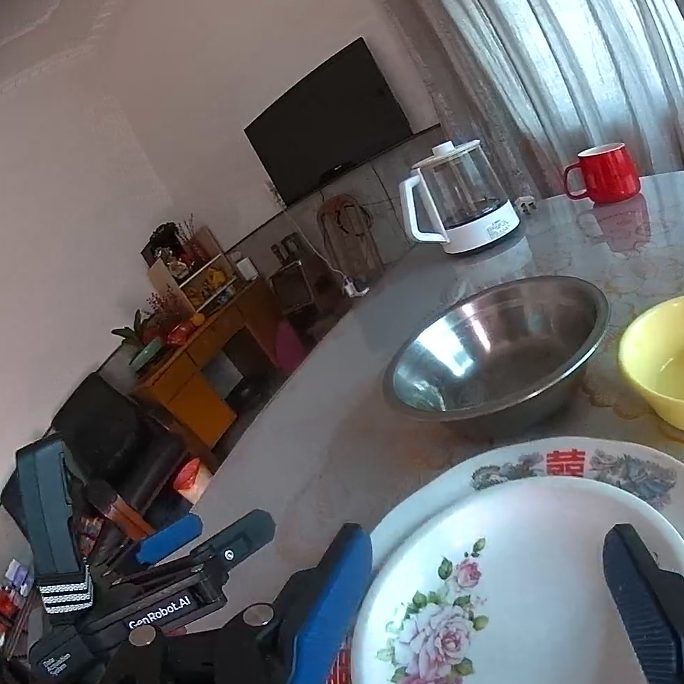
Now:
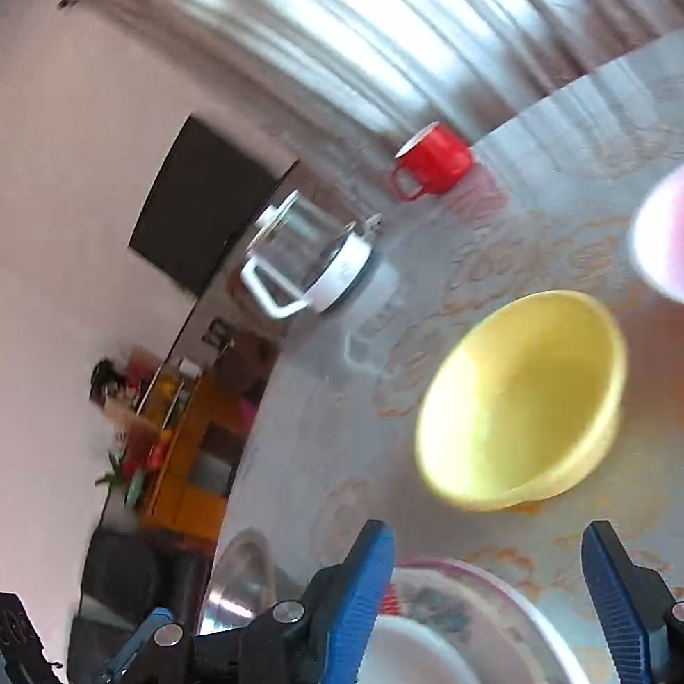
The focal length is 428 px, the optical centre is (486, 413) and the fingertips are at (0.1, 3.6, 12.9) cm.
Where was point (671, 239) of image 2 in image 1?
out of view
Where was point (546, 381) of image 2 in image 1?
out of view
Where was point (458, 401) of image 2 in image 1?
[653, 340]
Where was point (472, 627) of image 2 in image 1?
[673, 494]
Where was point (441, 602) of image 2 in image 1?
[640, 471]
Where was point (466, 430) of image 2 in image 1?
[653, 361]
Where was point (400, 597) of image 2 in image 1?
[588, 465]
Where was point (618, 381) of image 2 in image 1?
out of view
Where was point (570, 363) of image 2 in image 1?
out of view
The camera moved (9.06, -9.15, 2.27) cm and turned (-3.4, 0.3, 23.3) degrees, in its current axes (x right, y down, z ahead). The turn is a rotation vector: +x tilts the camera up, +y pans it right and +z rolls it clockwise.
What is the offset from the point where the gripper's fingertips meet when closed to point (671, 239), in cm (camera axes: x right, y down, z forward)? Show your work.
Match in image 1: out of view, so can't triangulate
Depth ~ 17.7 cm
Right of the camera ~ 8.7 cm
Down from the camera ~ -8.3 cm
From the fingertips = (right, down, depth) - fingertips = (8.7, -8.3, 17.7) - (0.1, 3.6, 12.9) = (8.6, -11.9, 4.8) cm
Between the fingers? no
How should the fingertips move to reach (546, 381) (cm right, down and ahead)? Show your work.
Match in image 1: out of view, so can't triangulate
Depth ~ 23.1 cm
Right of the camera = (x - centre x) * depth / focal length = (546 - 486) * 23.1 / 428 = 3.2 cm
Down from the camera = (y - centre y) * depth / focal length = (381 - 413) * 23.1 / 428 = -1.7 cm
From the fingertips = (right, down, depth) - fingertips = (3.2, -1.7, 23.1) - (0.1, 3.6, 12.9) = (3.1, -5.3, 10.2) cm
Between the fingers? no
